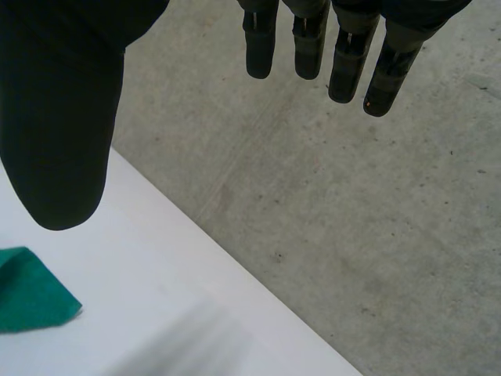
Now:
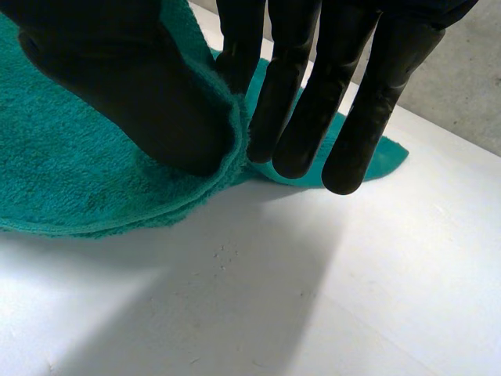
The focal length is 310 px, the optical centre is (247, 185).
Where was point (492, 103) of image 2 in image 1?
[359, 327]
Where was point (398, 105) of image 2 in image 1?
[288, 307]
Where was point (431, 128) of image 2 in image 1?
[310, 341]
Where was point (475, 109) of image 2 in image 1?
[347, 328]
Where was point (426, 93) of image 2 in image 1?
[310, 304]
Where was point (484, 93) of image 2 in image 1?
[353, 317]
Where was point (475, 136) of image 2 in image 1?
[346, 352]
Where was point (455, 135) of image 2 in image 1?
[331, 347]
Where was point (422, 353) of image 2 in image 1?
out of view
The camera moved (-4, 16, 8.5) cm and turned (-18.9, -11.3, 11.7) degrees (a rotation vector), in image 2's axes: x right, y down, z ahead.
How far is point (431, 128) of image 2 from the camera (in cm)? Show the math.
Same point in image 1: (310, 341)
Lens distortion: small
Corrected for the turn = (310, 341) rotated by (18.9, 11.3, -11.7) degrees = (388, 213)
Parallax in y = 213 - 128 = 85 px
Pixels from centre = 213 - 185 = 28 px
Depth = (focal length · move down - pixels from centre · move ahead) / parallax = (310 · 16 - 28 · 8.5) / 85 = (4960 - 238) / 85 = 4722 / 85 = 55.6 cm
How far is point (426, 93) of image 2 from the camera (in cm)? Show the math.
Same point in image 1: (310, 304)
Lens distortion: small
Corrected for the turn = (310, 304) rotated by (18.9, 11.3, -11.7) degrees = (384, 180)
Parallax in y = 180 - 93 = 87 px
Pixels from centre = 180 - 185 = -5 px
Depth = (focal length · move down - pixels from centre · move ahead) / parallax = (310 · 16 - (-5) · 8.5) / 87 = (4960 - (-42.5)) / 87 = 5002.5 / 87 = 57.5 cm
